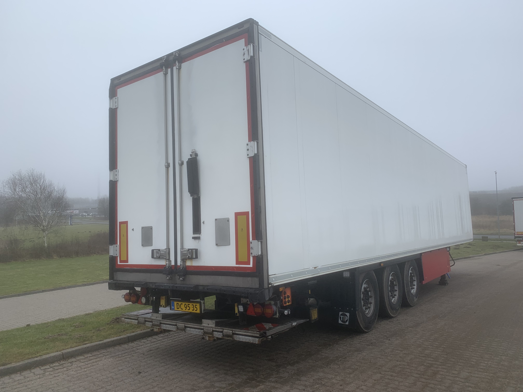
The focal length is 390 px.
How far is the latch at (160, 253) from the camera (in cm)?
490.0
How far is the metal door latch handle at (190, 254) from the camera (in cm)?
456.2
